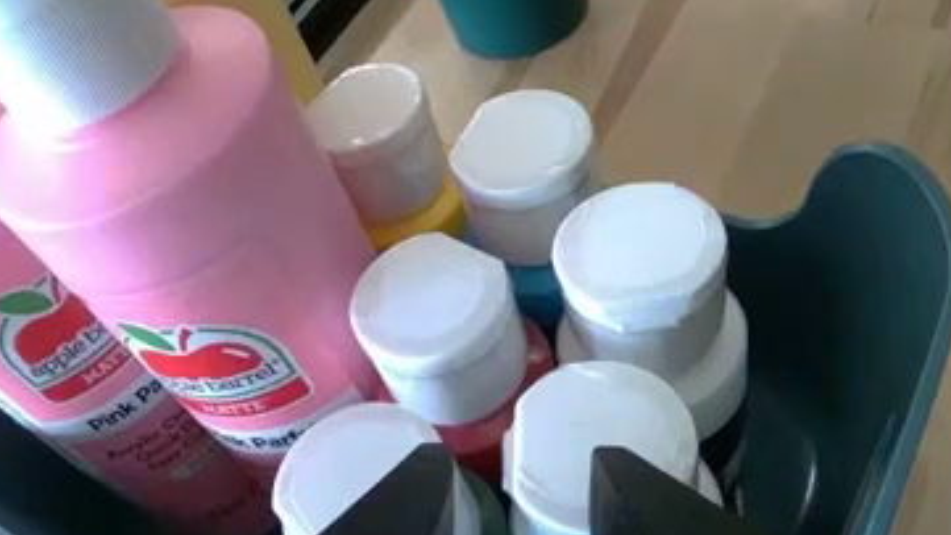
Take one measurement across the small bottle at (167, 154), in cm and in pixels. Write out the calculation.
True span ≈ 4.5 cm
Edges: (52, 268), (270, 54)
Span in pixels = √((270 − 52)² + (268 − 54)²) = 305 px
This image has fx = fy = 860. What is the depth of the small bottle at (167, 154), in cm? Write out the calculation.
Distance from the camera = focal length × true span ÷ span in pixels = 860 × 4.5 ÷ 305 = 12.7 cm
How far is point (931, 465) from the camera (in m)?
0.20
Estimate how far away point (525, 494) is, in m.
0.12
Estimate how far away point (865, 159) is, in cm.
16.2
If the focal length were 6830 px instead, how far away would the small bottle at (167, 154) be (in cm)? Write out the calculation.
Distance from the camera = focal length × true span ÷ span in pixels = 6830 × 4.5 ÷ 305 = 100.8 cm
